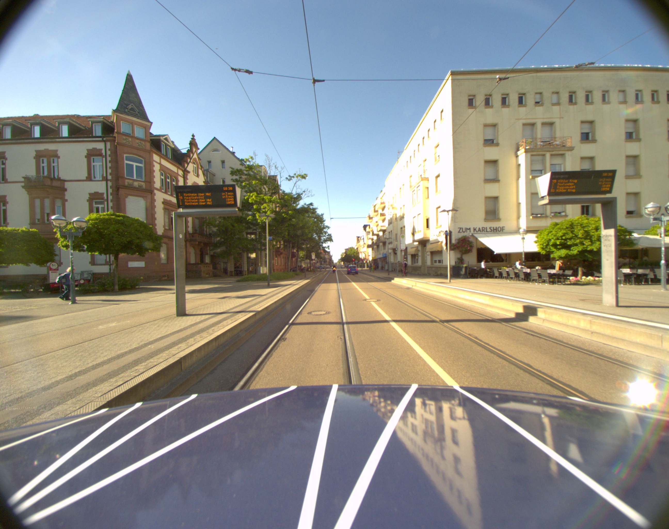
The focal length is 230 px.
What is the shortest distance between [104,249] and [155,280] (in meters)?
10.4

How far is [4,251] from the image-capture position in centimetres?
1467

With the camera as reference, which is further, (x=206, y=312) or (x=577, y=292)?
(x=577, y=292)

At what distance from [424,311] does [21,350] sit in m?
9.91

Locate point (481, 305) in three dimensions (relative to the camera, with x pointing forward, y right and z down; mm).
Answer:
(8045, 5000, 1299)

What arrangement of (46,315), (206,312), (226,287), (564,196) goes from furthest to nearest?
(226,287) → (46,315) → (206,312) → (564,196)

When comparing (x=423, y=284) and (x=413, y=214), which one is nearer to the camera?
(x=423, y=284)

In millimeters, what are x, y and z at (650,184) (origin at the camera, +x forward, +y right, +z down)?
(21057, 28153, -7383)

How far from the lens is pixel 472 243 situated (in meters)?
20.4

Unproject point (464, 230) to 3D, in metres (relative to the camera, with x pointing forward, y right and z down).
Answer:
(21.11, 11.54, -3.26)

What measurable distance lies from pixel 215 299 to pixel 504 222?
23.8 metres

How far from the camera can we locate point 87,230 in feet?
42.8

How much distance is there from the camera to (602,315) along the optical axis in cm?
571

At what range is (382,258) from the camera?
59738 mm

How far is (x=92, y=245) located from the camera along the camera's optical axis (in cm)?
1420

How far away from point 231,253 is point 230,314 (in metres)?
27.9

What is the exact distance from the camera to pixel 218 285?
20206mm

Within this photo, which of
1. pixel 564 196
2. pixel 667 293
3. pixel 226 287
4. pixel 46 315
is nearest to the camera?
pixel 564 196

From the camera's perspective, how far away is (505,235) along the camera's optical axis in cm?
2057

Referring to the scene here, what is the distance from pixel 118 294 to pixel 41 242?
7488 mm

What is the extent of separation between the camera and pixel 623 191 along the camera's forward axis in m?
21.1

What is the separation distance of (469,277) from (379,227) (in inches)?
1501

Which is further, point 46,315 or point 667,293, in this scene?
point 667,293
